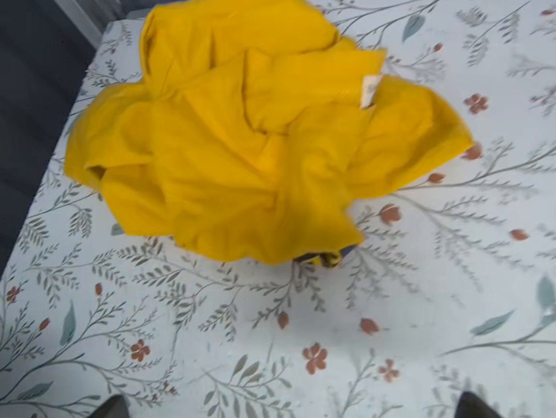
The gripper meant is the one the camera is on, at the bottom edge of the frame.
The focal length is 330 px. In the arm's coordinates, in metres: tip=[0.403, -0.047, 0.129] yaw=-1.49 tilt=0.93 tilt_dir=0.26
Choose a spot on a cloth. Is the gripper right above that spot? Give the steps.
Cloth: pixel (253, 135)
Spot straight below the gripper: (331, 402)
Offset right in the picture ~ -0.039 m
Offset up in the picture ~ 0.154 m
Picture right, in the arm's axes = (cos(yaw), sin(yaw)) = (cos(-1.49), sin(-1.49)) = (0.081, -0.997)
Picture up, in the arm's axes = (-sin(yaw), cos(yaw)) = (0.997, 0.081)
Move = offset right * picture right + offset up * picture up = -0.039 * (0.081, -0.997) + 0.154 * (0.997, 0.081) = (0.150, 0.051) m
New position = tip + move = (0.403, -0.047) + (0.150, 0.051) = (0.553, 0.004) m
Distance to move = sqrt(0.150**2 + 0.051**2) = 0.158 m
Lined up (within 0.02 m)? 0.158 >= 0.02, so no
